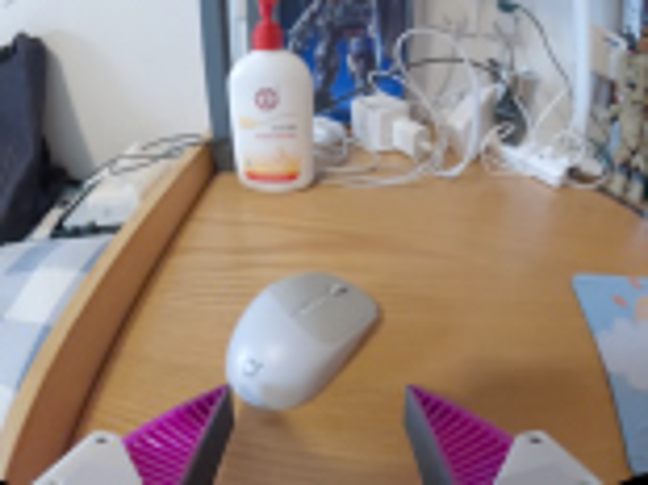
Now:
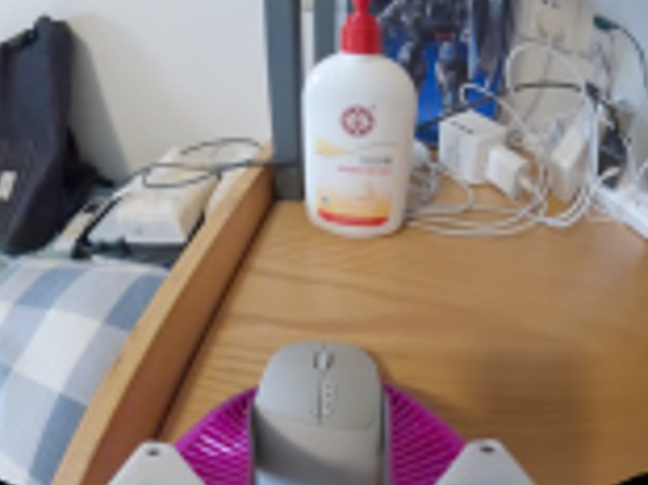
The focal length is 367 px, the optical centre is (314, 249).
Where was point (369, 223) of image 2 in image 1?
[285, 179]
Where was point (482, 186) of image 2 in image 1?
[390, 152]
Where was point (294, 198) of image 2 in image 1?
[230, 168]
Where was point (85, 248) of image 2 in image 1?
[61, 233]
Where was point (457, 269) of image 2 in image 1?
[357, 209]
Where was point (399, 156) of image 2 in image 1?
[302, 124]
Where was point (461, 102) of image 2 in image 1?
[371, 86]
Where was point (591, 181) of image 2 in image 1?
[486, 140]
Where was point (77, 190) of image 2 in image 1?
[50, 189]
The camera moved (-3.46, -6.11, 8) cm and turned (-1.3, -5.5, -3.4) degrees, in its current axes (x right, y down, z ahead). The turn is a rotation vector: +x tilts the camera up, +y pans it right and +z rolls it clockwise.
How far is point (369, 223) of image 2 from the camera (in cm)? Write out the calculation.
In image 1: (285, 179)
Lens distortion: small
Without the rotation = (285, 179) rotated by (1.3, 5.5, 3.4) degrees = (325, 170)
Shift in y = 170 - 223 = -53 px
Pixels from centre = 170 - 249 = -79 px
Depth = (focal length × move down - pixels from centre × move ahead) / shift = (367 × (-6.11) - (-79) × 8) / (-53) = (-2242.37 - (-632)) / (-53) = -1610.37 / (-53) = 30.4 cm
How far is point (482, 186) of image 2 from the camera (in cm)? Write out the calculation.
In image 1: (390, 152)
Lens distortion: too large to triangulate
Depth by eye ≈ 37.4 cm
